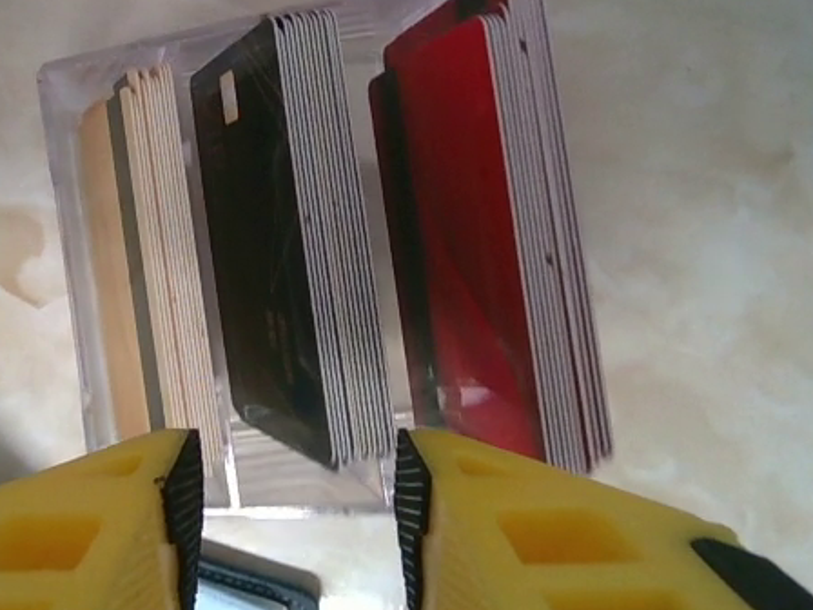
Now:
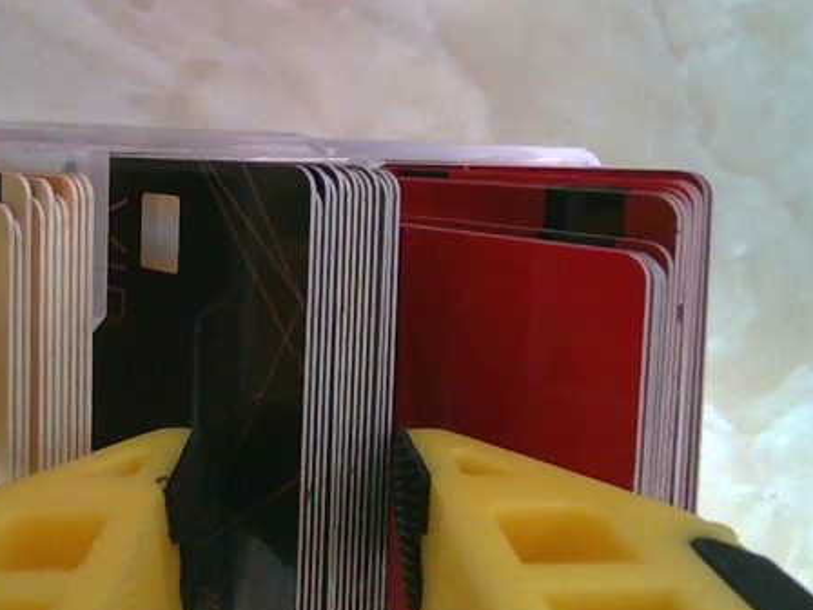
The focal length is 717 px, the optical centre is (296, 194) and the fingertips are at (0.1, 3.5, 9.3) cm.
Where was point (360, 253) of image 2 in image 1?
[318, 84]
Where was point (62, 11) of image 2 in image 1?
out of view
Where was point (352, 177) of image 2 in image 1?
[304, 17]
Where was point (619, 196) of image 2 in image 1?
out of view
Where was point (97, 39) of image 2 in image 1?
[216, 9]
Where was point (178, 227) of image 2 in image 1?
[235, 92]
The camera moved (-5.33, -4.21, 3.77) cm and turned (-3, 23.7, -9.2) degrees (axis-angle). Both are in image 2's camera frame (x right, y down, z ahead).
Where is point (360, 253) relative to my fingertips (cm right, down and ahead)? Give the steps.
Match in image 1: (318, 84)
Lens distortion: small
Corrected for the turn = (318, 84) rotated by (3, -23.7, 9.2) degrees = (30, 15)
Shift in x = 30 - 360 = -330 px
Pixels from centre = 30 - 296 = -266 px
Depth = (focal length * move right - pixels from centre * move ahead) / shift = (717 * (-5.33) - (-266) * 3.77) / (-330) = (-3821.61 - (-1002.82)) / (-330) = -2818.79 / (-330) = 8.5 cm
Right of the camera = (x - centre x) * depth / focal length = (360 - 296) * 8.5 / 717 = 0.8 cm
Down from the camera = (y - centre y) * depth / focal length = (253 - 194) * 8.5 / 717 = 0.7 cm
From the fingertips = (right, down, depth) - fingertips = (0.8, 0.7, 8.5) - (0.1, 3.5, 9.3) = (0.7, -2.8, -0.8) cm
Would closing now pinch that exact spot? no
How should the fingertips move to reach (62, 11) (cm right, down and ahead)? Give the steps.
Match in image 1: out of view, so can't triangulate
Depth ~ 13.6 cm
Right of the camera = (x - centre x) * depth / focal length = (62 - 296) * 13.6 / 717 = -4.4 cm
Down from the camera = (y - centre y) * depth / focal length = (11 - 194) * 13.6 / 717 = -3.5 cm
From the fingertips = (right, down, depth) - fingertips = (-4.4, -3.5, 13.6) - (0.1, 3.5, 9.3) = (-4.5, -7.0, 4.3) cm
Would closing now pinch that exact spot? no
